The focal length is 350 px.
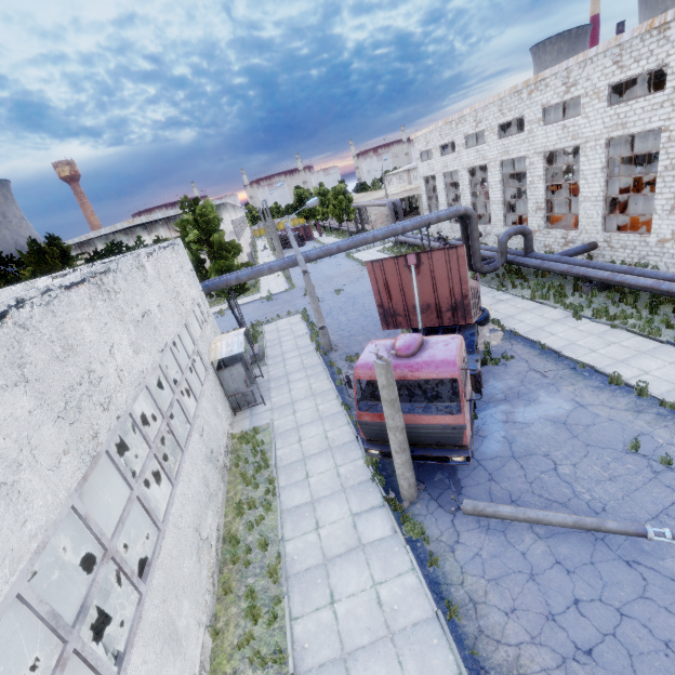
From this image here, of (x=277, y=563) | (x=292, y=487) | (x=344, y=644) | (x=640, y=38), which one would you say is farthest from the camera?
(x=640, y=38)

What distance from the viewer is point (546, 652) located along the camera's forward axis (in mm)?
6105

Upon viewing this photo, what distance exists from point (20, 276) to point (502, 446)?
29.0 metres

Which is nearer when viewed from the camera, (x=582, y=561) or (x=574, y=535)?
(x=582, y=561)

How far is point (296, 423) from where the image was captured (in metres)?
14.3

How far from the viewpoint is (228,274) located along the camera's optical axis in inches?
794

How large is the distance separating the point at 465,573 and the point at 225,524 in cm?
692

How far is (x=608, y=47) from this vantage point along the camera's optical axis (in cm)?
1745

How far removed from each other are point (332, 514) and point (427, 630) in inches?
144

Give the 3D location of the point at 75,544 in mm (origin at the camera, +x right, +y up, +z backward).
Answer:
(-8541, -6742, -11172)

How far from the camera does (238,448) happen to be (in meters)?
13.8

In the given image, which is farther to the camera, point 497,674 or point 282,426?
point 282,426

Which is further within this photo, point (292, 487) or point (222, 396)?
point (222, 396)

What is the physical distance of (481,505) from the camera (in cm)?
858

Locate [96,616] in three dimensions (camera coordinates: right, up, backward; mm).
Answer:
(-6147, -7110, -8748)

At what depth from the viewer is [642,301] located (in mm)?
16207

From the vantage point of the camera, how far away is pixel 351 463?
37.7 ft

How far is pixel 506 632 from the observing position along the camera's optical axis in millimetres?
6502

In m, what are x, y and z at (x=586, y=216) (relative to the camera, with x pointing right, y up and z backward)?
(15.59, 7.54, -21.78)

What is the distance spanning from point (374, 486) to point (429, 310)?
585cm

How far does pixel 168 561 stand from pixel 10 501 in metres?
3.87

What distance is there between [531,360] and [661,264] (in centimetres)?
1140

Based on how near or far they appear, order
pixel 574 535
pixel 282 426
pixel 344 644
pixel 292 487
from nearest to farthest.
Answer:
pixel 344 644
pixel 574 535
pixel 292 487
pixel 282 426
